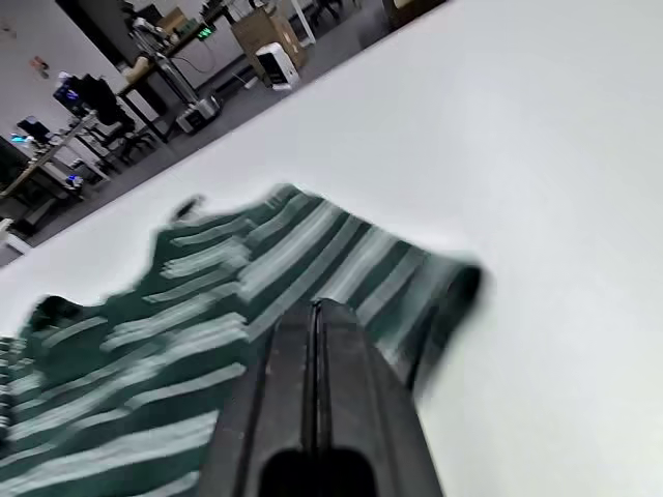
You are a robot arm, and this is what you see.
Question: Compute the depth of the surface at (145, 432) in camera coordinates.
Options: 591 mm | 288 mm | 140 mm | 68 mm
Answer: 140 mm

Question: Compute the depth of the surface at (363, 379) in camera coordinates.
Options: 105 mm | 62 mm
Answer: 62 mm

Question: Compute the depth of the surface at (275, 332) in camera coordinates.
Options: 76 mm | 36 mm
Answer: 76 mm

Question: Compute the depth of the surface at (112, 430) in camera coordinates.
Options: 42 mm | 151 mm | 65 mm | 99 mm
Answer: 151 mm

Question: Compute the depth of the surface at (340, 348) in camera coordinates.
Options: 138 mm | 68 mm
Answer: 68 mm

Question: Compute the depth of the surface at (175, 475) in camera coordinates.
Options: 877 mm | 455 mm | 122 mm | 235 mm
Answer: 122 mm

